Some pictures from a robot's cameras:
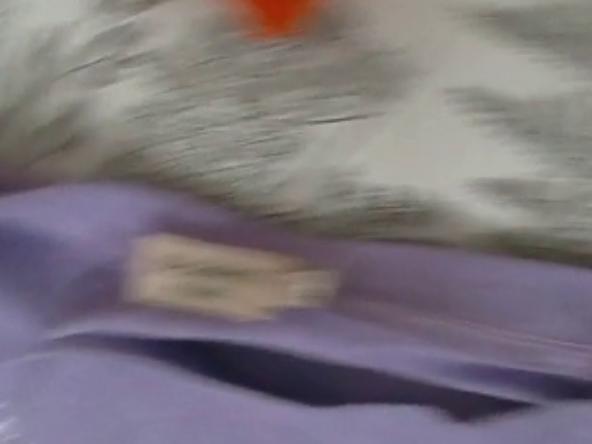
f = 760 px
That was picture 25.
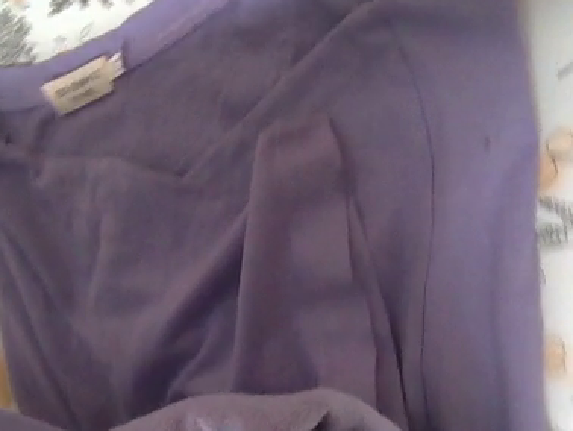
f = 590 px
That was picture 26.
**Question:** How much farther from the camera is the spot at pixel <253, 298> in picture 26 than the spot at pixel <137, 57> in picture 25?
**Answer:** 33 millimetres

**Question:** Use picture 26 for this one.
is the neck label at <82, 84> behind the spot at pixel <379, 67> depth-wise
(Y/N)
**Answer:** Y

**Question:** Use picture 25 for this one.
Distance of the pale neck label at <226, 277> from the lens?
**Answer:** ~192 millimetres

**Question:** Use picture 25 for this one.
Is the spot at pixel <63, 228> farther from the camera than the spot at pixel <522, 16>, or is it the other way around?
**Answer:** The spot at pixel <63, 228>

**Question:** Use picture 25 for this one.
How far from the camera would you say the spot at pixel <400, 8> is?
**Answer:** ~173 millimetres

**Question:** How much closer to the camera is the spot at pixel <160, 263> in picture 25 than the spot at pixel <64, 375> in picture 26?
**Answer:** 100 millimetres

